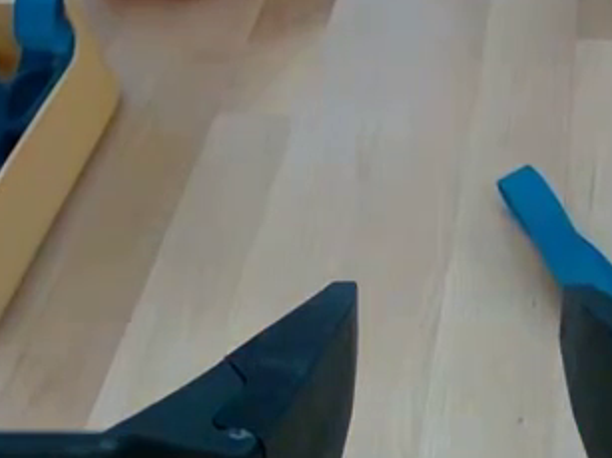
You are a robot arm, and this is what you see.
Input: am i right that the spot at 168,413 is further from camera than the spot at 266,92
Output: No.
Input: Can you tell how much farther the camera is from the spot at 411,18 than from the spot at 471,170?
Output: About 2.5 inches.
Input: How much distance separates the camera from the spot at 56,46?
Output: About 12.5 inches.
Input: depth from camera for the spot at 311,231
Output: About 11.9 inches.
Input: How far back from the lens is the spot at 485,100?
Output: About 12.4 inches.
